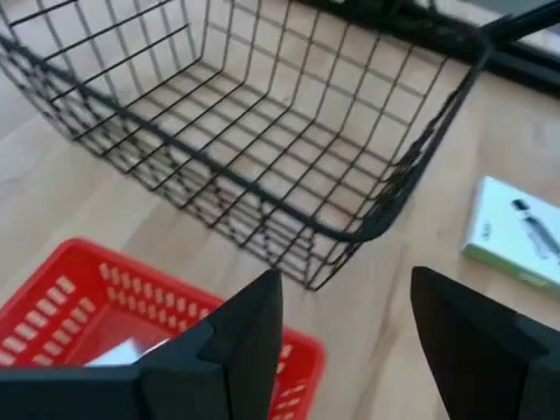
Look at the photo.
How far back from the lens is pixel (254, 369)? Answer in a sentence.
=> From the viewpoint of this photo, pixel (254, 369) is 74 mm away.
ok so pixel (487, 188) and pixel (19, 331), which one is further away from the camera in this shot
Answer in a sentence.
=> Of pixel (487, 188) and pixel (19, 331), the camera is farther from pixel (487, 188).
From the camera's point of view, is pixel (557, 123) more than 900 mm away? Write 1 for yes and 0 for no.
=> 0
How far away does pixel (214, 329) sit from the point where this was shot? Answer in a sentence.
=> Measured from the camera, pixel (214, 329) is 70 mm away.
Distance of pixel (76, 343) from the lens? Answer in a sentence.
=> Measured from the camera, pixel (76, 343) is 231 mm away.
